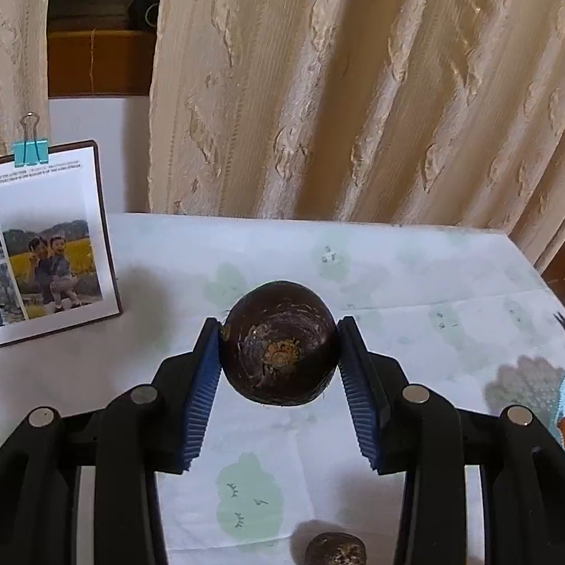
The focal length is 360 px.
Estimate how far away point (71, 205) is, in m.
0.218
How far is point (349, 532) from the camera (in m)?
0.171
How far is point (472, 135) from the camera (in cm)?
68.6
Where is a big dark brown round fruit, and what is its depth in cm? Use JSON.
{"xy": [278, 348], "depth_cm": 10.4}
